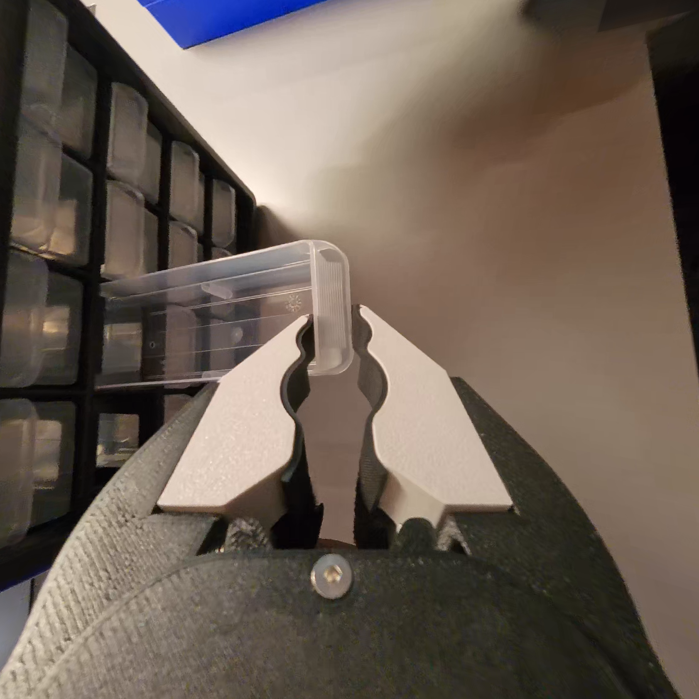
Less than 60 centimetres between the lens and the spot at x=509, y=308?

yep

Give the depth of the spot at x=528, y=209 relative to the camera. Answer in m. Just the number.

0.274

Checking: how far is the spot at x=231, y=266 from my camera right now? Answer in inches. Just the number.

6.2

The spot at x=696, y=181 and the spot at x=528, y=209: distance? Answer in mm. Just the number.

188

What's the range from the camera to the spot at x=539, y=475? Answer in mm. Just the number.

71

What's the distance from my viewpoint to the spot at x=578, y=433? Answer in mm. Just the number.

249

